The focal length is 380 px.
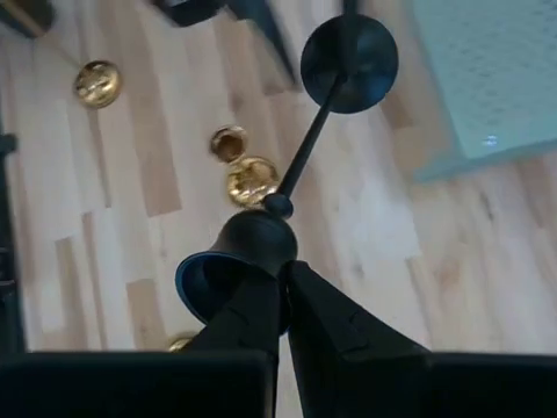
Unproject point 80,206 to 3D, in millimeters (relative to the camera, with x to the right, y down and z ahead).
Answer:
(-254, -4, 464)

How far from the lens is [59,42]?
0.502m

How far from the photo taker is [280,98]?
47.3 centimetres

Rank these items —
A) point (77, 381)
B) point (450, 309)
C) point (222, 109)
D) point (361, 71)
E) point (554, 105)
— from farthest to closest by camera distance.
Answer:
point (222, 109) > point (450, 309) > point (554, 105) > point (361, 71) > point (77, 381)

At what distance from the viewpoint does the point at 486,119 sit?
0.317 meters

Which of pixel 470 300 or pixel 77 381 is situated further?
pixel 470 300

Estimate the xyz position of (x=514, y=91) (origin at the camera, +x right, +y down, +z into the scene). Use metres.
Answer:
(0.188, -0.095, 0.319)

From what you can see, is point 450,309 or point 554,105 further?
point 450,309

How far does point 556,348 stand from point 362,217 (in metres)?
0.237

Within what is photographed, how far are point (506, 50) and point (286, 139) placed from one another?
23.0 centimetres

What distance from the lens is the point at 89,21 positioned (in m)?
0.505

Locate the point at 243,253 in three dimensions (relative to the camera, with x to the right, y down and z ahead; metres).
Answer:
(-0.009, 0.012, 0.098)

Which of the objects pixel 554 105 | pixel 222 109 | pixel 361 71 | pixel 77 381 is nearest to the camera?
pixel 77 381

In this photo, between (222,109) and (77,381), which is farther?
(222,109)

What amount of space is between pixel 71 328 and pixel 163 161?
234 millimetres

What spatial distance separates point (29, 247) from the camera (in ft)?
1.507

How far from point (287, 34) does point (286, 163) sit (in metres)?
0.169

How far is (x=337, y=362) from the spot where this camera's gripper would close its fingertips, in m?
0.049

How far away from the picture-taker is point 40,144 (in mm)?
480

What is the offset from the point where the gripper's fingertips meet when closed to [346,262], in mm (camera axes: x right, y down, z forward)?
(75, 43, 329)

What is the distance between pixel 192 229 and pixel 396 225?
239 mm

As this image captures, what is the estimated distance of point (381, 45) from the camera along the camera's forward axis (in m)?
0.194

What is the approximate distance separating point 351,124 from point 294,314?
0.404 metres

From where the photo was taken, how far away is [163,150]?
0.470 meters

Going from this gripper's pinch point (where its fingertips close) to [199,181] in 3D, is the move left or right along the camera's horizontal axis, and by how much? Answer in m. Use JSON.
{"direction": "left", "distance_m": 0.100}

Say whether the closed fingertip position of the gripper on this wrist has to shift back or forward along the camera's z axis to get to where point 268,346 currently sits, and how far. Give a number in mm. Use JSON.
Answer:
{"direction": "back", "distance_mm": 50}

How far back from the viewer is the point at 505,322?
42.2 centimetres
